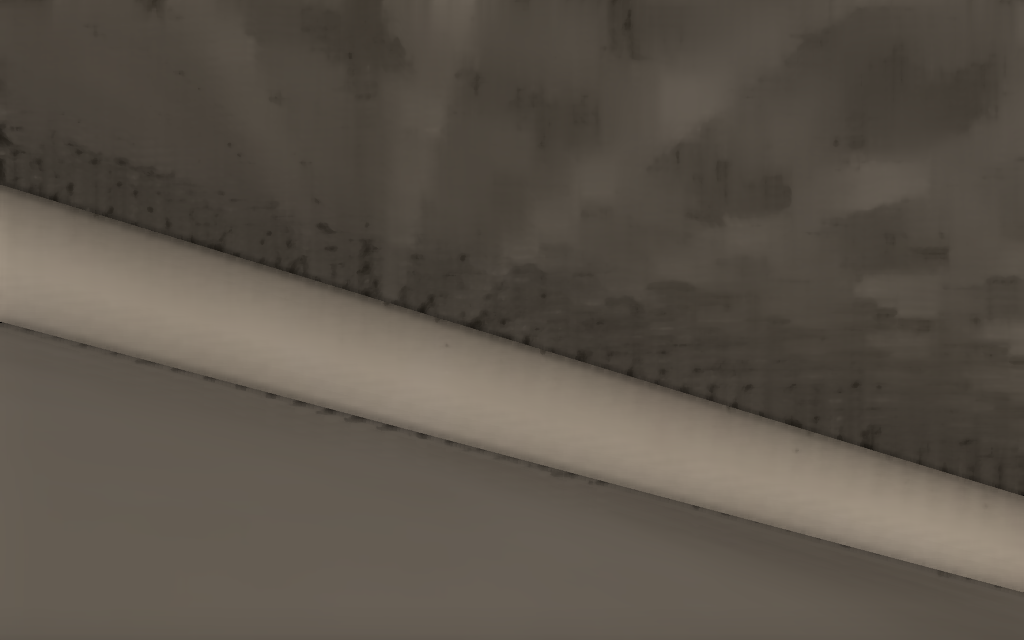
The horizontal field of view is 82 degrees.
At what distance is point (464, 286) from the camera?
1.170 feet

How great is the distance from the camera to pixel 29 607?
0.06 m

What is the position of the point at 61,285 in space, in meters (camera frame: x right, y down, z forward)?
(-0.350, -0.027, 0.461)

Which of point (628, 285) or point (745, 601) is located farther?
point (628, 285)

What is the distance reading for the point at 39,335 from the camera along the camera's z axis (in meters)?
0.42

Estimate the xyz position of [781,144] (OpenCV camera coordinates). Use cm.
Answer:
(5.6, -3.6, 12.3)

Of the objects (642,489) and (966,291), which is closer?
(966,291)

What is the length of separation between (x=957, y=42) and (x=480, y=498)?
0.19 meters

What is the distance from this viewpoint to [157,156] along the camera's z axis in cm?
26.0

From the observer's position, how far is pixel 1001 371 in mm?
233

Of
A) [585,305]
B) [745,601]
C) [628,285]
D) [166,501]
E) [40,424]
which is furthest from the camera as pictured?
[585,305]

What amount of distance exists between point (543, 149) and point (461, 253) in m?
0.13

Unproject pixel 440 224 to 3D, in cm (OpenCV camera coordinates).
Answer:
(-2.9, -3.9, 24.4)

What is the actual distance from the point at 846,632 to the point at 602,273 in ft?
0.48

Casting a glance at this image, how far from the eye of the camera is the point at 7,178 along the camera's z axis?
42.2 centimetres

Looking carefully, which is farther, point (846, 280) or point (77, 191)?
point (77, 191)

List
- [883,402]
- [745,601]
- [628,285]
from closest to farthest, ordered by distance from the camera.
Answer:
[745,601], [628,285], [883,402]

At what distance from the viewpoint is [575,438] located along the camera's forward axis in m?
0.54

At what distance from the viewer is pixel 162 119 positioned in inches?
8.30

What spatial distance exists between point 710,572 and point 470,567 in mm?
113

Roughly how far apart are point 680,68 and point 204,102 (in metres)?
0.15

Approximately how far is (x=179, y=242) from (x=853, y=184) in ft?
1.62

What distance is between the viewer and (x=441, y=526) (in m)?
0.15
